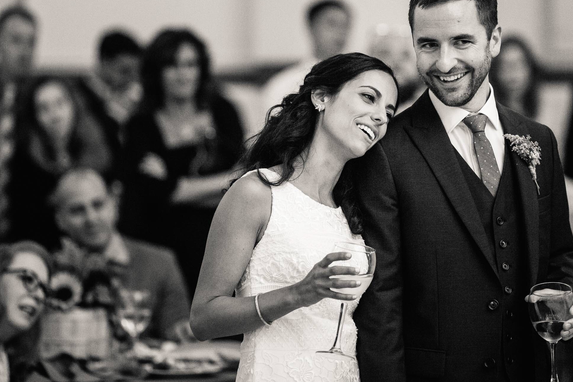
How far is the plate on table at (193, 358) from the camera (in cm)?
719.8
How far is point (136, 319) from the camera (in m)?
7.407
